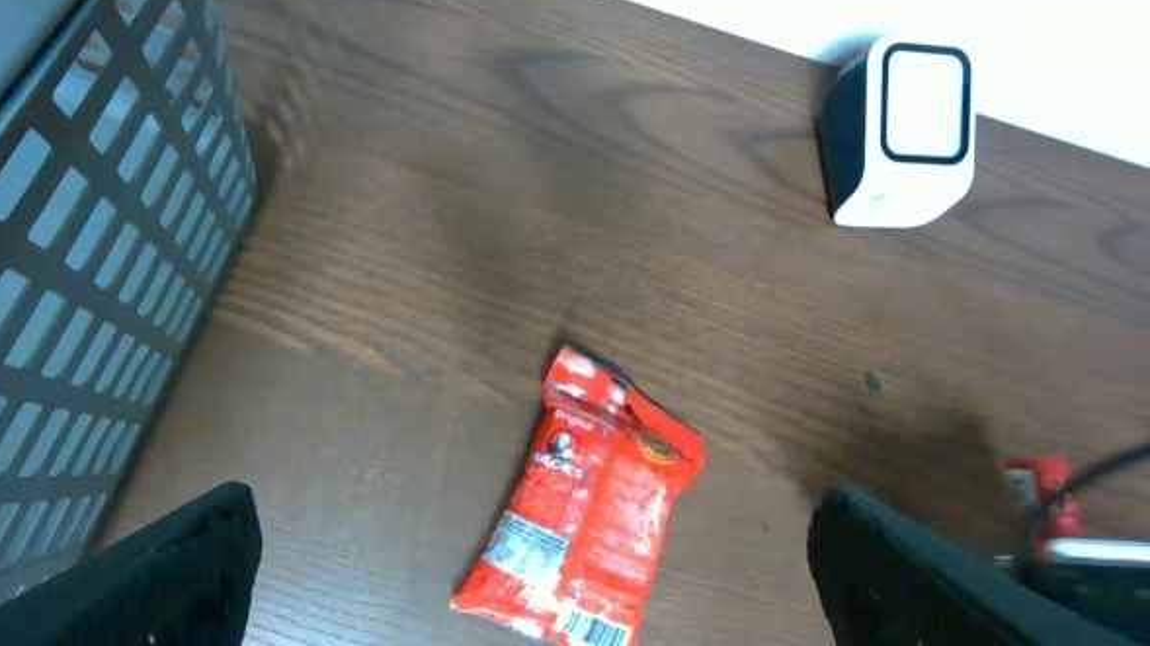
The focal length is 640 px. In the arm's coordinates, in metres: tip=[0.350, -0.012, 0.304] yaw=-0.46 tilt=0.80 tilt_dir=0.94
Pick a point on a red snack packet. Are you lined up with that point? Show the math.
Red snack packet: pixel (561, 576)
Where the gripper would land if it went straight down: (434, 513)
Offset right in the picture ≈ 0.072 m
Offset up in the picture ≈ -0.033 m
Picture right, in the arm's axes = (cos(yaw), sin(yaw)) = (cos(-0.46), sin(-0.46)) = (0.896, -0.444)
Picture up, in the arm's axes = (-sin(yaw), cos(yaw)) = (0.444, 0.896)
Move = offset right × picture right + offset up × picture up = 0.072 × (0.896, -0.444) + (-0.033) × (0.444, 0.896) = (0.050, -0.062) m
New position = tip + move = (0.350, -0.012) + (0.050, -0.062) = (0.400, -0.074) m
Length of the move = √(0.050² + (-0.062)²) = 0.080 m
Lined up (within 0.02 m)? 0.080 ≥ 0.02, so no
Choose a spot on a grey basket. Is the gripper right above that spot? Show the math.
Grey basket: pixel (81, 178)
Where the gripper would land if it went straight down: (434, 513)
Offset right in the picture ≈ -0.128 m
Offset up in the picture ≈ 0.100 m
Picture right, in the arm's axes = (cos(yaw), sin(yaw)) = (cos(-0.46), sin(-0.46)) = (0.896, -0.444)
Picture up, in the arm's axes = (-sin(yaw), cos(yaw)) = (0.444, 0.896)
Move = offset right × picture right + offset up × picture up = -0.128 × (0.896, -0.444) + 0.100 × (0.444, 0.896) = (-0.070, 0.146) m
New position = tip + move = (0.350, -0.012) + (-0.070, 0.146) = (0.280, 0.134) m
Length of the move = √((-0.070)² + 0.146²) = 0.162 m
Lined up (within 0.02 m)? 0.162 ≥ 0.02, so no
